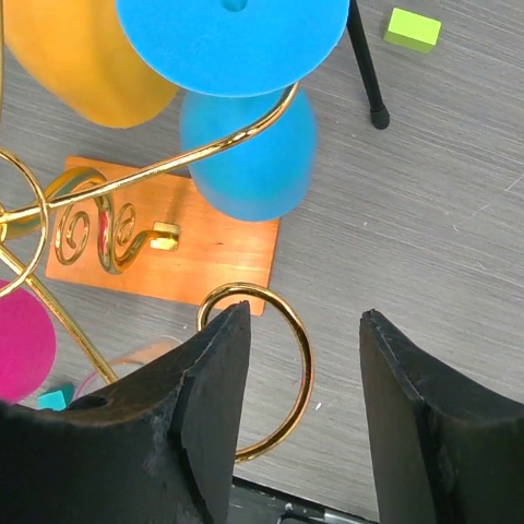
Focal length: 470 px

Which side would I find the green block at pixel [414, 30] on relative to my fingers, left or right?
Right
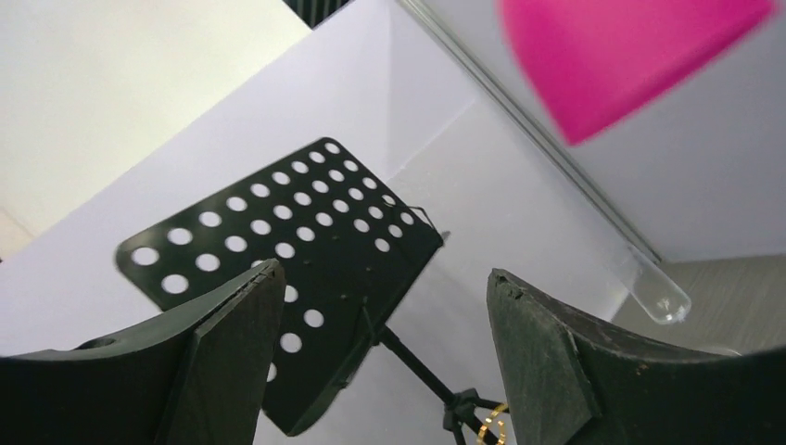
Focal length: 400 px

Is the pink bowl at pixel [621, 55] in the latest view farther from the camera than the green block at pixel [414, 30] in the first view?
Nope
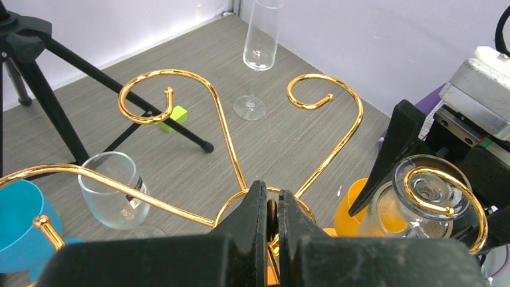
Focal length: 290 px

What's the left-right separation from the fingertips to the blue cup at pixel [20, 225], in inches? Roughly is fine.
Left by 12 in
